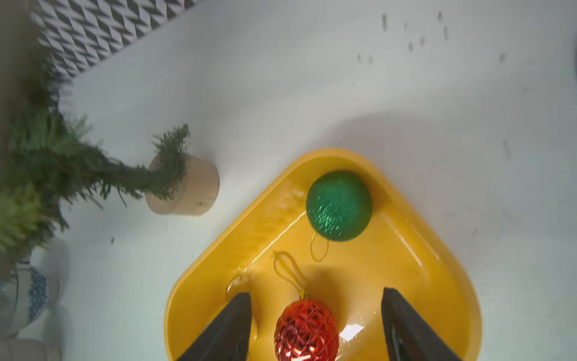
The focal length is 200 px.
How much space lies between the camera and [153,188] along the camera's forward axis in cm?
20.9

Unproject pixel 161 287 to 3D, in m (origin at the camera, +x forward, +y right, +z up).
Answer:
(0.287, -0.196, -0.134)

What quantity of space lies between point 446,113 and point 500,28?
8.7cm

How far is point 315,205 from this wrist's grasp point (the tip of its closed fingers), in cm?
8.0

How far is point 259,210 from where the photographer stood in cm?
17.7

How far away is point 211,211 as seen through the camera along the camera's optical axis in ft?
0.899

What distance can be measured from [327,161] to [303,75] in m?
0.147

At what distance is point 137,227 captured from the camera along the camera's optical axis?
1.068 feet

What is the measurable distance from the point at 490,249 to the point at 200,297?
0.844ft

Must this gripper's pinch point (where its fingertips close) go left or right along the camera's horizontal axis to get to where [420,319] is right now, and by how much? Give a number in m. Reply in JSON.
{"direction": "right", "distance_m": 0.040}

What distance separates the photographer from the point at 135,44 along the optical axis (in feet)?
1.390

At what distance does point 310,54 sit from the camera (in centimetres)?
25.6

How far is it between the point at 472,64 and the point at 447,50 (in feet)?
0.087

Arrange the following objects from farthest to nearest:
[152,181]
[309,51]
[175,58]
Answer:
[175,58] → [309,51] → [152,181]

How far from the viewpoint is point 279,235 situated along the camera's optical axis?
0.737 feet

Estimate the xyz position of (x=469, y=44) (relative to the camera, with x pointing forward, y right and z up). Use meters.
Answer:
(0.192, 0.162, 0.127)

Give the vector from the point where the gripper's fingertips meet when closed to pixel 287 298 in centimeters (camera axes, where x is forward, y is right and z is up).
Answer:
(11.8, -1.3, -5.9)

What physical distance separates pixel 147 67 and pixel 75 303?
0.421 m

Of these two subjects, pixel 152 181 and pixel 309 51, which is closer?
pixel 152 181

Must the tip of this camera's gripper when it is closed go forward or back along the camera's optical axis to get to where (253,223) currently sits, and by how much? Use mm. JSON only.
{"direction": "forward", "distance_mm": 90}

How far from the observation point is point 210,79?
31.8 centimetres

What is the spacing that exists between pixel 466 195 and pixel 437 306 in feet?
0.295

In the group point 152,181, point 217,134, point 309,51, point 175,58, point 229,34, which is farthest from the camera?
point 175,58

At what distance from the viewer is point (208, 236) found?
26.8 centimetres

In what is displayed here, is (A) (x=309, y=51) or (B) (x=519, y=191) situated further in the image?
(A) (x=309, y=51)

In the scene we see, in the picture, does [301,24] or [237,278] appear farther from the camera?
[301,24]

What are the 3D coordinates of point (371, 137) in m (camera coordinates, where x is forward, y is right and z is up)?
(0.210, 0.076, 0.047)
